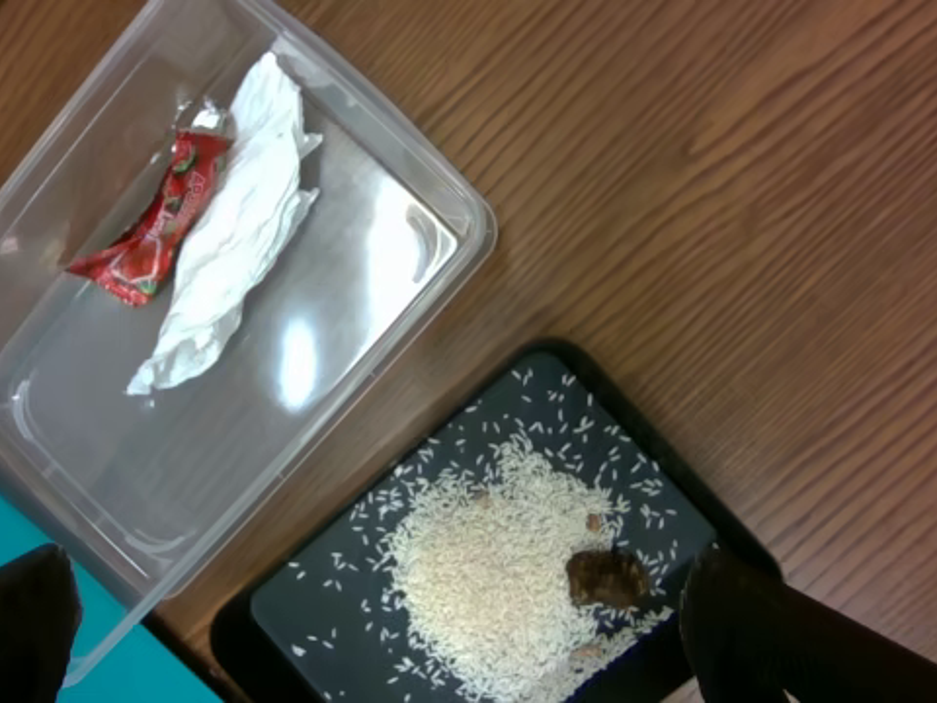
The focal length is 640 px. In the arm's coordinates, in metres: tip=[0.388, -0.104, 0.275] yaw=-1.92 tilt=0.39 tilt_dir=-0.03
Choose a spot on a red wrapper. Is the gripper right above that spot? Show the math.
Red wrapper: at (129, 270)
Where the gripper would land: (440, 378)
Error right in the picture ≈ -0.184 m
Error up in the picture ≈ 0.063 m
Picture right, in the arm's axes = (cos(yaw), sin(yaw)) = (cos(-1.92), sin(-1.92)) = (-0.342, -0.940)
Picture up, in the arm's axes = (-sin(yaw), cos(yaw)) = (0.940, -0.342)
Move = error right · picture right + error up · picture up = -0.184 · (-0.342, -0.940) + 0.063 · (0.940, -0.342) = (0.122, 0.151) m
New position = tip + move = (0.388, -0.104) + (0.122, 0.151) = (0.510, 0.047) m
Length of the move = √(0.122² + 0.151²) = 0.194 m
Lined up (within 0.02 m)? 0.194 ≥ 0.02, so no
